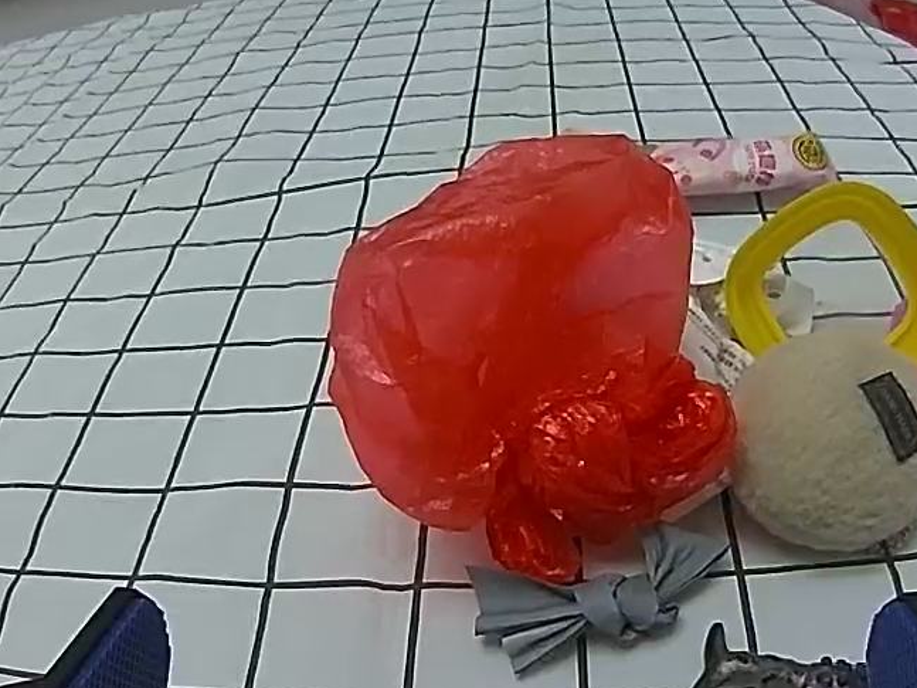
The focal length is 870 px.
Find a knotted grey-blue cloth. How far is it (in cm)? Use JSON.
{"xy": [532, 616], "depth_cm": 21.9}
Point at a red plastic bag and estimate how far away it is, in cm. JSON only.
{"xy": [516, 385], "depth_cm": 21.1}
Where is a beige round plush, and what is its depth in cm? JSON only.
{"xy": [846, 436], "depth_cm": 21.9}
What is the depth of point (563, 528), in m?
0.230
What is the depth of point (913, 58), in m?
0.525
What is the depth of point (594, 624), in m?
0.231
